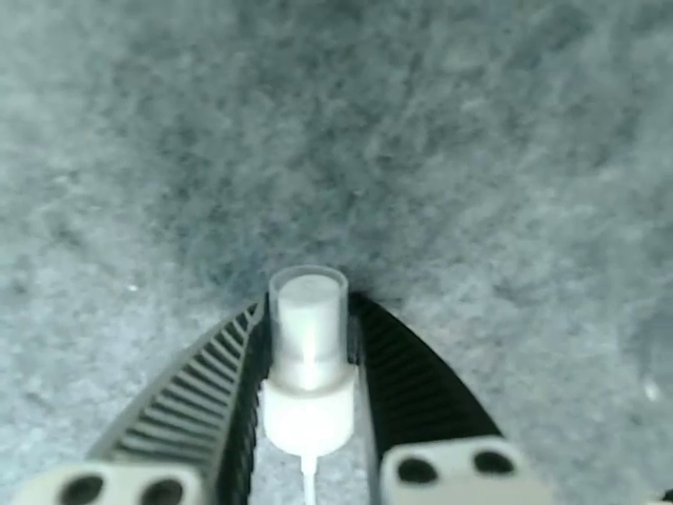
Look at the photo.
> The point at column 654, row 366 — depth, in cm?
15.2 centimetres.
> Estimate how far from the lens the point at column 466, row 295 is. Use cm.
13.5 centimetres.
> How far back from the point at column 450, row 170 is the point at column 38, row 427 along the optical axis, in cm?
3.0 centimetres.
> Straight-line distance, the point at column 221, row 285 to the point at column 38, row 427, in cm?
8.0 centimetres.
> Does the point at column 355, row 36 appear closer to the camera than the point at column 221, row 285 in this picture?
Yes.
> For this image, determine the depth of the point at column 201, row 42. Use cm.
10.4 centimetres.
